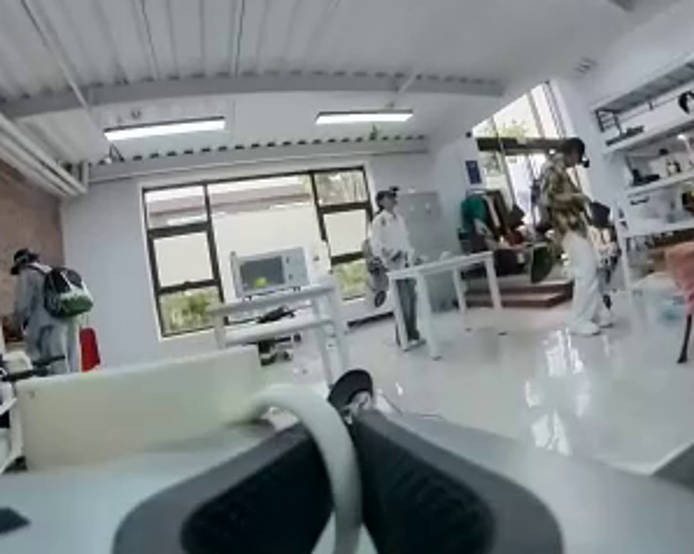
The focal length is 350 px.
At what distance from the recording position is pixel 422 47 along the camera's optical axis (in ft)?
10.158

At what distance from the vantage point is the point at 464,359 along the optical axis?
2.740 metres

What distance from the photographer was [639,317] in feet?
7.925

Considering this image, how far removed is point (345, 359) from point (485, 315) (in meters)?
2.526

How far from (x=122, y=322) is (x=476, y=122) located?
574.4 centimetres

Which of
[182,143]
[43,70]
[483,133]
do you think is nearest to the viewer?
[43,70]

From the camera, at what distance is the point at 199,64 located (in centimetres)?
271.2

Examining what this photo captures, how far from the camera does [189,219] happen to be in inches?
184.97

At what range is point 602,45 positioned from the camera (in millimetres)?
2989

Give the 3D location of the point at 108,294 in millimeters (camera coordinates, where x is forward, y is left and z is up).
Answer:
(4301, 3287, -299)

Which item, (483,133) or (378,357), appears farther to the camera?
(483,133)

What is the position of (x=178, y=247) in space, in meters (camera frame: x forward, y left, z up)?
(4.680, 2.403, 0.384)

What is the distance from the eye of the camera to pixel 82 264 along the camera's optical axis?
4162mm

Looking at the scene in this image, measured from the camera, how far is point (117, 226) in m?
4.354

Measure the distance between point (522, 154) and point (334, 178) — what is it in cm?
308.4

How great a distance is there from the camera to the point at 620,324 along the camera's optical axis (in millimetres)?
2428

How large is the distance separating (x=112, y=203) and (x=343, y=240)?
11.124ft

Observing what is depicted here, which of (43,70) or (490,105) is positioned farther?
(490,105)

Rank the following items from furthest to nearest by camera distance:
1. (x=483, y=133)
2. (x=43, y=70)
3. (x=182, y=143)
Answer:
1. (x=483, y=133)
2. (x=182, y=143)
3. (x=43, y=70)

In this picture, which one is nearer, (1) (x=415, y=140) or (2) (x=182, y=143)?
(2) (x=182, y=143)

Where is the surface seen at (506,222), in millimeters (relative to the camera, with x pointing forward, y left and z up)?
(5478, -2654, 876)

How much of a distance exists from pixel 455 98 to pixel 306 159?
2271mm

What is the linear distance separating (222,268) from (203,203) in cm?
98.6
